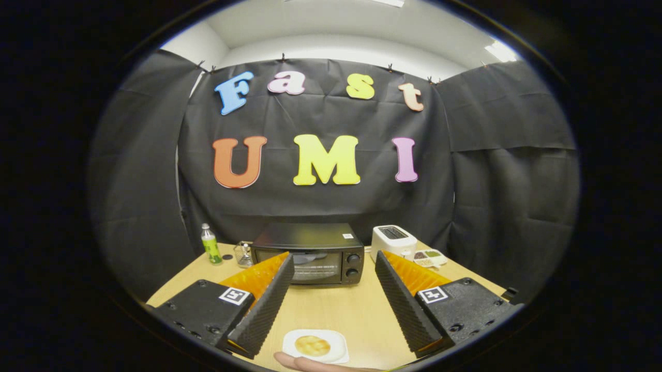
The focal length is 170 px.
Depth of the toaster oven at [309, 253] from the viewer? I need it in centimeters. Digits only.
44
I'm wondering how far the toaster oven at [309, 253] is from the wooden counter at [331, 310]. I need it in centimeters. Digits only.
21
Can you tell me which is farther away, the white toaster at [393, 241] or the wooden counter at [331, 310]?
white toaster
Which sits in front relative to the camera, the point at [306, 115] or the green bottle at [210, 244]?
green bottle at [210, 244]
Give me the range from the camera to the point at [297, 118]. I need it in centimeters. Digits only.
85
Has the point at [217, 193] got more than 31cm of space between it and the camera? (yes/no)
Yes.
